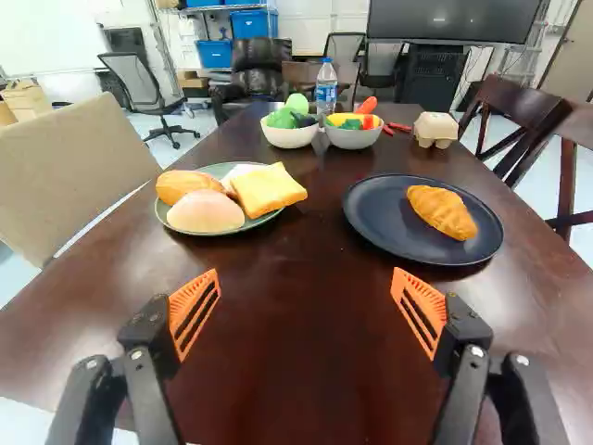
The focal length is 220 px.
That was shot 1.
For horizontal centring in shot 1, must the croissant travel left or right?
left
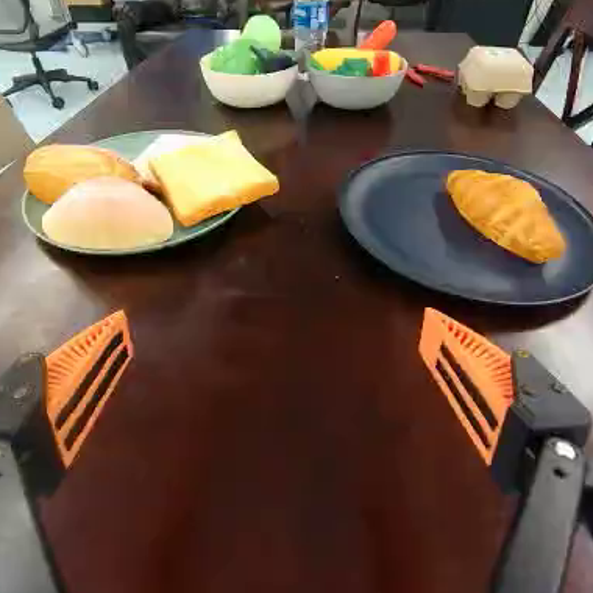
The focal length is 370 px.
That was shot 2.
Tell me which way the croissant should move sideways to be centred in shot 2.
left
